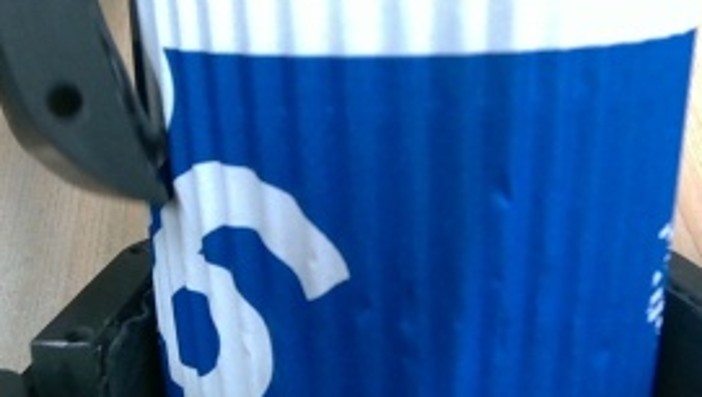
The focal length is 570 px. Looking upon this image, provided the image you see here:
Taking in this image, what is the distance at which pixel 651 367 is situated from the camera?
67 millimetres

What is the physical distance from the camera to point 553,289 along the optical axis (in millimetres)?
54

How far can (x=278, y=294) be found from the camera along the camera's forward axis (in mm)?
55

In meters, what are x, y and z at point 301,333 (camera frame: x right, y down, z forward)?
(-0.005, 0.013, 0.055)

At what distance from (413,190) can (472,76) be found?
1.1 cm

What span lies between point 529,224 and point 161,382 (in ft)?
0.184

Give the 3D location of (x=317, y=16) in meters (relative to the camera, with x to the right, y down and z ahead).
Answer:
(-0.003, -0.015, 0.048)

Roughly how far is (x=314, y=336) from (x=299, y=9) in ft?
0.099

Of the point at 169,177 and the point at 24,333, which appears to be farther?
the point at 24,333

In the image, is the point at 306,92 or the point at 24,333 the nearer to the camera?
the point at 306,92

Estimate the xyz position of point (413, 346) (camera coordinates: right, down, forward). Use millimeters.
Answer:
(6, 14, 53)

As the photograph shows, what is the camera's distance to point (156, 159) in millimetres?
61

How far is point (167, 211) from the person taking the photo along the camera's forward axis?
62mm

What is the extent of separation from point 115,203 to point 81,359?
0.120 meters

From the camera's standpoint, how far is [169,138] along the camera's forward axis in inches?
2.39

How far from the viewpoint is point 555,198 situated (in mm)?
51

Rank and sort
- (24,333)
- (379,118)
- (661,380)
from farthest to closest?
(24,333) → (661,380) → (379,118)

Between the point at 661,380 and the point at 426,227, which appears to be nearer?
the point at 426,227

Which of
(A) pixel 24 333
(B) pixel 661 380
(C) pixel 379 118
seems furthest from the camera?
(A) pixel 24 333

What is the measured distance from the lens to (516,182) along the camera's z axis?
0.164 ft

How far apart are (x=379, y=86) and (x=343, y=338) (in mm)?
24

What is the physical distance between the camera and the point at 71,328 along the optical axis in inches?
2.58
